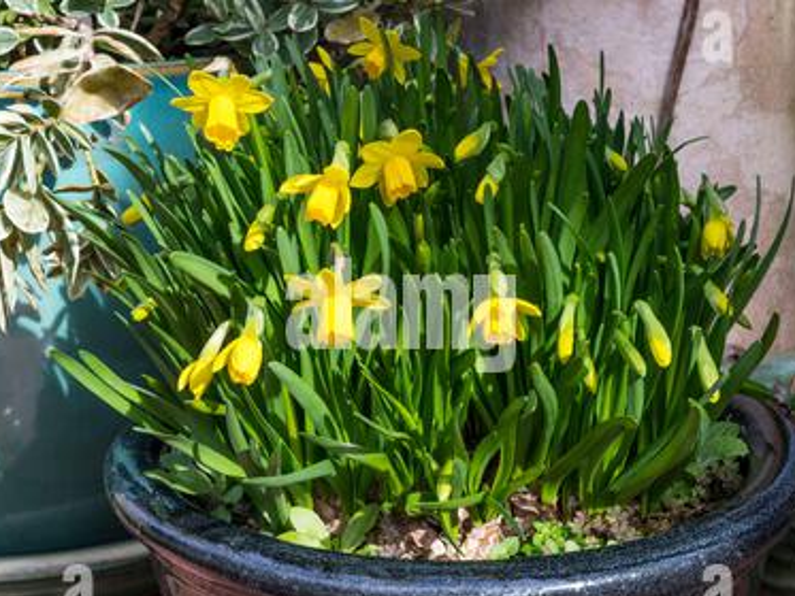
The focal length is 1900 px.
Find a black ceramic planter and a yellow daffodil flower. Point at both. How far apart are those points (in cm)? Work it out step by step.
Black ceramic planter: at (465, 592), depth ~ 100.3 cm
Yellow daffodil flower: at (335, 303), depth ~ 104.7 cm
Offset across the image ~ 16.9 cm
Depth offset = 104.7 - 100.3 = 4.4 cm
Total distance = sqrt(offset across the image**2 + depth offset**2) = sqrt(16.9**2 + 4.4**2) = 17.5 cm
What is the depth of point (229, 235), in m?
1.161
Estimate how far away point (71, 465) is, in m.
1.433
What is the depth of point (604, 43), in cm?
152.4
